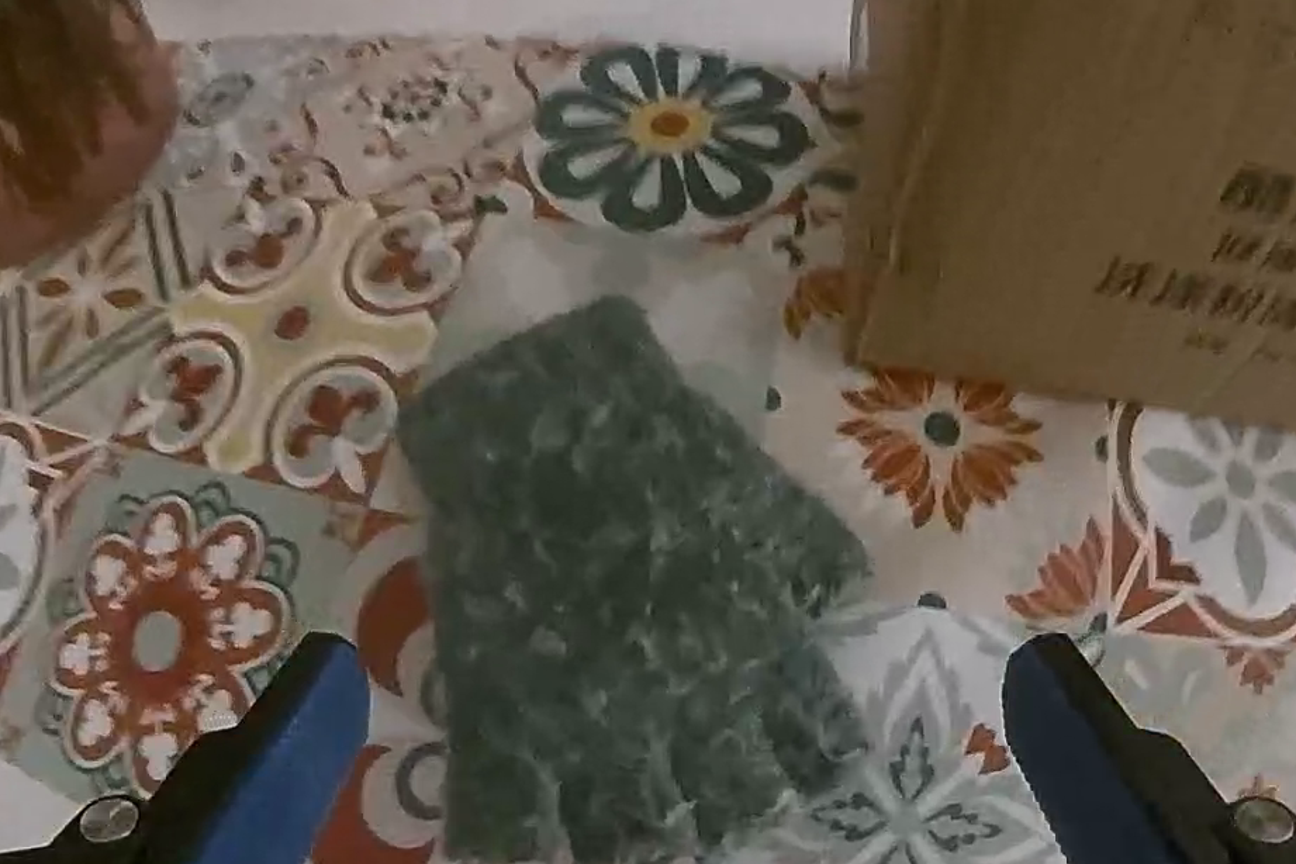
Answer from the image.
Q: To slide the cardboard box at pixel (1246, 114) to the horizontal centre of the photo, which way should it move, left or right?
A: left
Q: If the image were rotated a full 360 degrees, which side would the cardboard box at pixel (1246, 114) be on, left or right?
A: right
